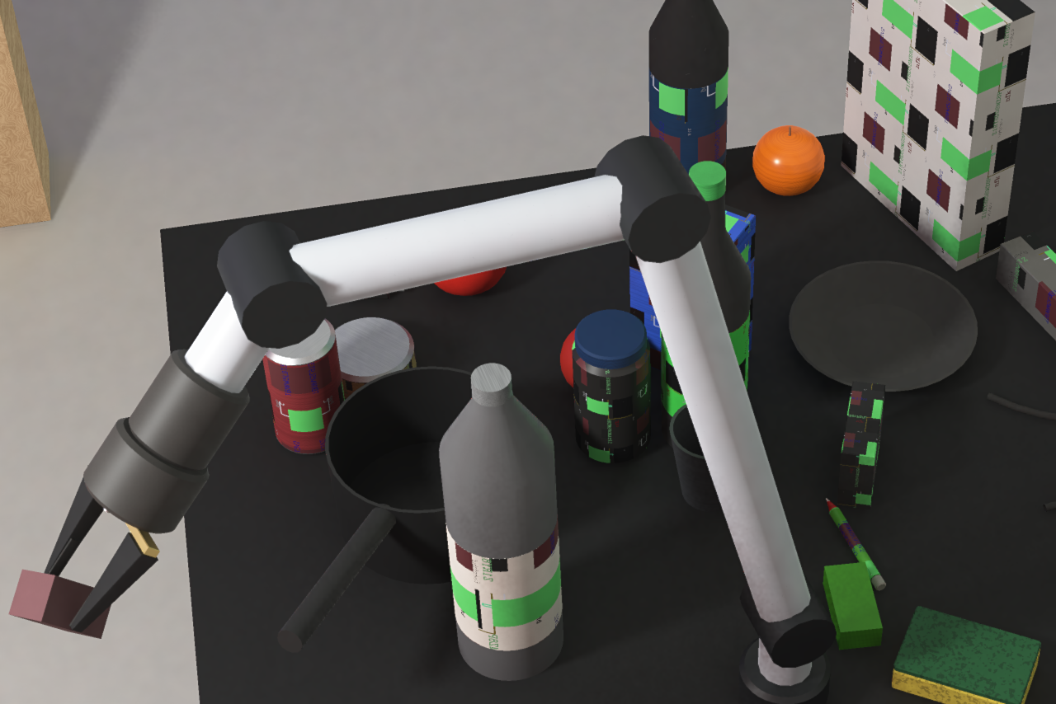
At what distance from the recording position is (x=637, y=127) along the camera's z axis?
11.364 ft

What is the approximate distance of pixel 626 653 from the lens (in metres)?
1.949

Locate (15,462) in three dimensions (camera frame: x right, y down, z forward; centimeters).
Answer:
(-66.1, 14.3, 303.9)

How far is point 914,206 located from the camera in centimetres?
227.5

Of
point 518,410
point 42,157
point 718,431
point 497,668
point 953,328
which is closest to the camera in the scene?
point 718,431

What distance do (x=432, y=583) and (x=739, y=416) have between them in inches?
18.38

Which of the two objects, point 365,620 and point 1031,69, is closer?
point 365,620

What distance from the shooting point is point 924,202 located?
225.6cm

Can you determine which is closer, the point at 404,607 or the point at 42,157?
the point at 404,607

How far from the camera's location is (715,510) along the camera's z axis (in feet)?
6.734

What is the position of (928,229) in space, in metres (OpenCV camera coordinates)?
(0.385, -0.118, 2.269)

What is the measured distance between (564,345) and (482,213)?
668 mm

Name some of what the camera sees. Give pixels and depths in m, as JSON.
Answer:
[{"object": "jar", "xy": [611, 386], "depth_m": 2.022}, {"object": "plate", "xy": [883, 325], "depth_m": 2.203}]

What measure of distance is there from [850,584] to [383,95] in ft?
5.753

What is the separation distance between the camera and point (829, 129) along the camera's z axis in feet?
11.291

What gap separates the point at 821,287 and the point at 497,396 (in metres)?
0.573

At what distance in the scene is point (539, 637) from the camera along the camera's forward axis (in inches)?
75.05

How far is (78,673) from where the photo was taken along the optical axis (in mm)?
2792
